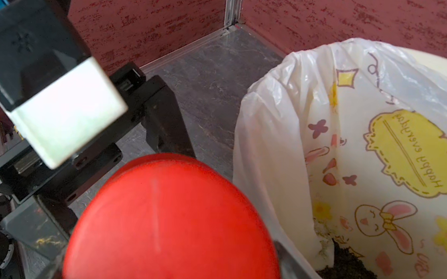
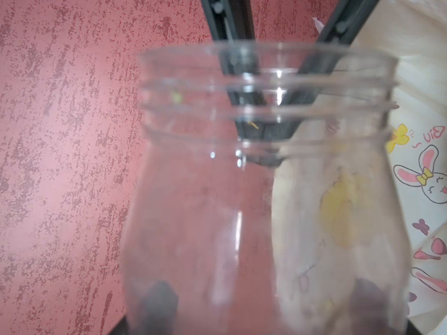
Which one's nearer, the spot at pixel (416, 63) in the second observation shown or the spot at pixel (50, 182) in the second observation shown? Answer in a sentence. The spot at pixel (416, 63) in the second observation shown is nearer the lens.
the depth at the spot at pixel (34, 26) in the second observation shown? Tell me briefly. I'd say 43.8 cm.
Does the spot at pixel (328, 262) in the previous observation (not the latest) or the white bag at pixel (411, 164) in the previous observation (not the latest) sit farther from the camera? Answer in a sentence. The farther one is the spot at pixel (328, 262) in the previous observation (not the latest).
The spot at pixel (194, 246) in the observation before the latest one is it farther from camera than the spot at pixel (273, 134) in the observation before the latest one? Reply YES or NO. NO
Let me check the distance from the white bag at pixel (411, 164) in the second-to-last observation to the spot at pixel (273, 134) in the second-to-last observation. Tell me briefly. That's roughly 17.6 cm.
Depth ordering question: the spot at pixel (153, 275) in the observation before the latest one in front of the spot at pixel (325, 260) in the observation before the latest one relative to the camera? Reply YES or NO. YES
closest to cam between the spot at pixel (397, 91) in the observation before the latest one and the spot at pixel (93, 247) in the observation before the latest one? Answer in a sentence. The nearer one is the spot at pixel (93, 247) in the observation before the latest one.
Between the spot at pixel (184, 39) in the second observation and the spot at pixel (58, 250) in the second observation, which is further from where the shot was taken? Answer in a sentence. I think the spot at pixel (184, 39) in the second observation.
